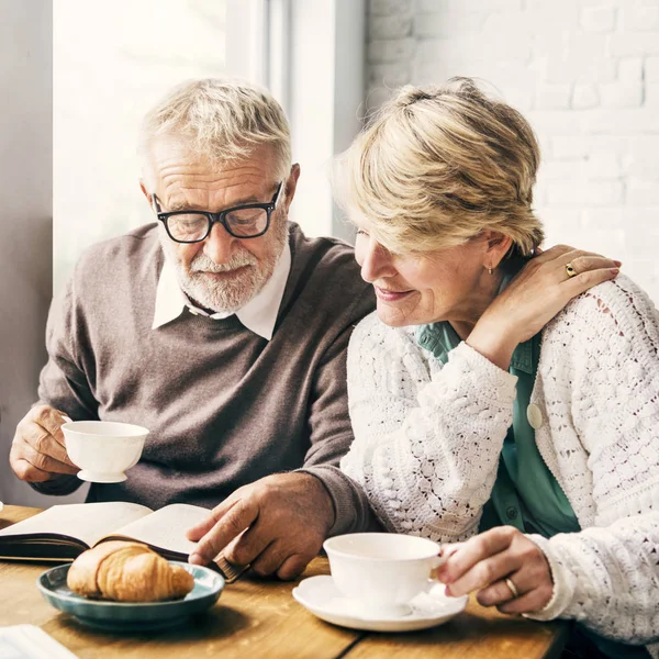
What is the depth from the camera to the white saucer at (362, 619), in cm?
110.0
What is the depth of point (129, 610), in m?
1.046
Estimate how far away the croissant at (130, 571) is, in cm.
106.8
